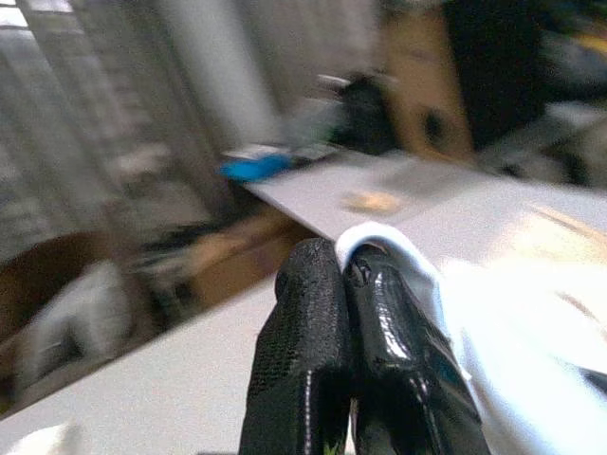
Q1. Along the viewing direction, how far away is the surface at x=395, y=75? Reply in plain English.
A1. About 0.901 meters from the camera.

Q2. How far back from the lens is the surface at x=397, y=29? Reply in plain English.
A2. 0.829 meters or so.

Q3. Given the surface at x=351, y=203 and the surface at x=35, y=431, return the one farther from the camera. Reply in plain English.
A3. That's the surface at x=351, y=203.

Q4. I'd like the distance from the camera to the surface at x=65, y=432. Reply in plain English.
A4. 0.483 meters from the camera.

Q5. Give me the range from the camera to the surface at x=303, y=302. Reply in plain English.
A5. 0.067 meters or so.

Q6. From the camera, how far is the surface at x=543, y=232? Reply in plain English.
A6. Approximately 0.465 meters.

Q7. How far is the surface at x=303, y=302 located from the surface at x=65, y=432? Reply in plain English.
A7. ~0.566 meters

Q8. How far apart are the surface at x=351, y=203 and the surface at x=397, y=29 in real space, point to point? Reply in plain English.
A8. That's roughly 0.394 meters.

